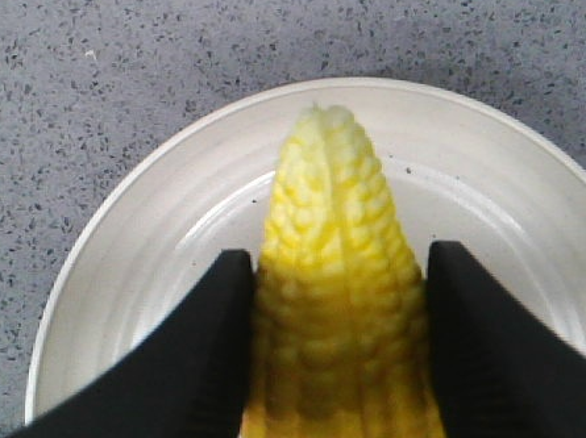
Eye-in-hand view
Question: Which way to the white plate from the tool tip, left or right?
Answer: Right.

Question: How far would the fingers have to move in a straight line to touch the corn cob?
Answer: About 0.023 m.

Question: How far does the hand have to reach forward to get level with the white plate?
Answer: About 0.093 m.

